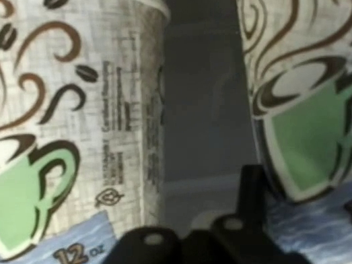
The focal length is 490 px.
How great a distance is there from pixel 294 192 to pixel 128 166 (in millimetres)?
58

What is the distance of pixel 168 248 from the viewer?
11.3 cm

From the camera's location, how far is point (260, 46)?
0.14 metres

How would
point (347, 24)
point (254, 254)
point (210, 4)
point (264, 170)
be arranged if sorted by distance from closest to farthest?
point (254, 254), point (347, 24), point (264, 170), point (210, 4)

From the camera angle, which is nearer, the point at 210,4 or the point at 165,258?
the point at 165,258

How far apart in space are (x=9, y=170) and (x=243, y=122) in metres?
0.18

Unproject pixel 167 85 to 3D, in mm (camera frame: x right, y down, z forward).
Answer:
(-5, -30, 326)

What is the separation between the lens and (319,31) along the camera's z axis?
13.3 cm

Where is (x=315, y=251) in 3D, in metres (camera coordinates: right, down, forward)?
(0.041, 0.035, 0.141)

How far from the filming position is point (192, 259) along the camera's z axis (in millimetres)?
117

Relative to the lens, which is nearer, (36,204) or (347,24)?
(347,24)

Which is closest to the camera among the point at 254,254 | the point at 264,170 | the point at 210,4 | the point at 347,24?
the point at 254,254

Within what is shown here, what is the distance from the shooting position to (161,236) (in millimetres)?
117

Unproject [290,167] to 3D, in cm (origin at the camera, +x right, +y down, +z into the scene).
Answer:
(3.4, 1.0, 14.2)

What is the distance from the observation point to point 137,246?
11.4 centimetres

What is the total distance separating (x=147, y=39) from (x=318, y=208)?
0.278ft

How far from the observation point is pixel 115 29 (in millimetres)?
170

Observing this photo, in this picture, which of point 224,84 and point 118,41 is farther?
point 224,84

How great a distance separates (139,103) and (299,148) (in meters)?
0.06

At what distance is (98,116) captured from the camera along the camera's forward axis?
0.544 ft

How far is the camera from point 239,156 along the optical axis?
0.32 metres

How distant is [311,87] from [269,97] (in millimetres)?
14

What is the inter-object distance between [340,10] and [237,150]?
19.6 cm
